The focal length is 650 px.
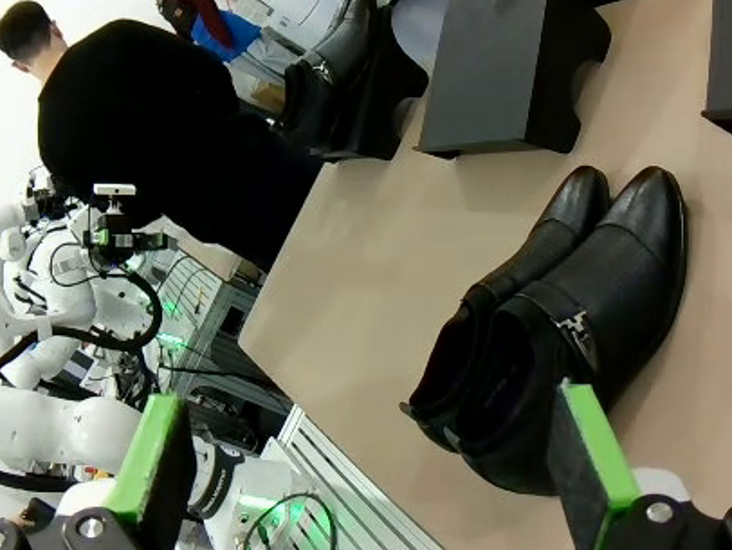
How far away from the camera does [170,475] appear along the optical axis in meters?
0.12

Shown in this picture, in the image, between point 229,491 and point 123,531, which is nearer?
point 123,531

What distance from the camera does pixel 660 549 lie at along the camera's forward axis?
0.09 meters

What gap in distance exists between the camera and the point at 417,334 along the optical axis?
73.1 centimetres

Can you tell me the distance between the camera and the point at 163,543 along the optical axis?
0.361 feet

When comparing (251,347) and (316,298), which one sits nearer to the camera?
(316,298)

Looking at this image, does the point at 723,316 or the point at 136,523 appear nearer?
the point at 136,523

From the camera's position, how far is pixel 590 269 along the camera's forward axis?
1.489 feet

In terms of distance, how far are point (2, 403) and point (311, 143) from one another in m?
0.63

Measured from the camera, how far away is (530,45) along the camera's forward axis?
0.62 metres

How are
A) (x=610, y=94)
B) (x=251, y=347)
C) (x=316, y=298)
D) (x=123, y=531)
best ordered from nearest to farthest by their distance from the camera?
1. (x=123, y=531)
2. (x=610, y=94)
3. (x=316, y=298)
4. (x=251, y=347)

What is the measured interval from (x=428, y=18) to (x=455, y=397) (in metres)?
3.76

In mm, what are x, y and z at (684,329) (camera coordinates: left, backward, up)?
(-230, -434, -42)

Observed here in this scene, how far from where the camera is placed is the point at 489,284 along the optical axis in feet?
1.68

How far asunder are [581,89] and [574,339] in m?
0.35

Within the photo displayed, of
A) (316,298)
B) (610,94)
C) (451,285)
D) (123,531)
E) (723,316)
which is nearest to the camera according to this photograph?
(123,531)

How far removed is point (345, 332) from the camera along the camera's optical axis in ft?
2.87

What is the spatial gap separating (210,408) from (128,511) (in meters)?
2.35

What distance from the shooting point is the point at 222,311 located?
2127 mm

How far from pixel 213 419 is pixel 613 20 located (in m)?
2.14

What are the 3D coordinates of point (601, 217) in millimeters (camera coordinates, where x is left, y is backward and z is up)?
(-201, -530, 47)

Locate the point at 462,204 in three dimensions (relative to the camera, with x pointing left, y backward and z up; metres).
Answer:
(-0.115, -0.771, 0.083)

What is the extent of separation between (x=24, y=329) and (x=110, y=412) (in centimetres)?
31.4
